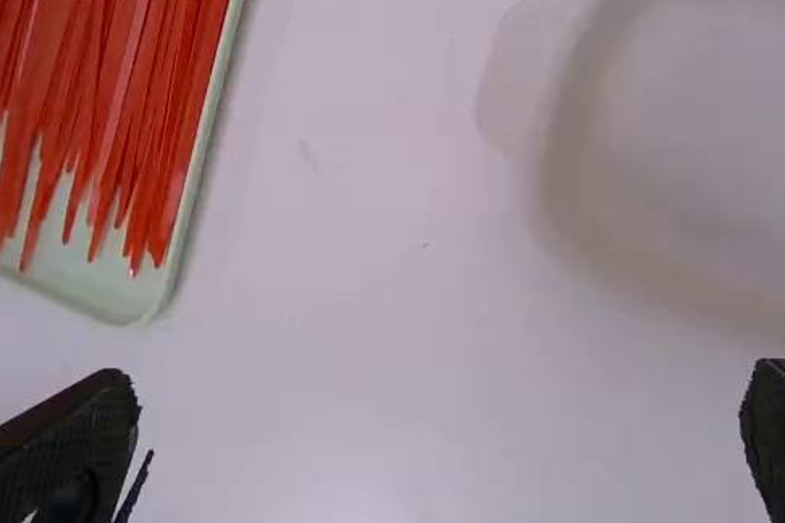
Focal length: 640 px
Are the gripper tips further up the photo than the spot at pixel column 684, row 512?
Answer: Yes.
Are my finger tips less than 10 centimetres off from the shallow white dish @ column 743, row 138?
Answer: No.
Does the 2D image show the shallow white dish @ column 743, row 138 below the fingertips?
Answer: No.
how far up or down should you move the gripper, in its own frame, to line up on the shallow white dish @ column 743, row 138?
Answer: 2.8 centimetres down.
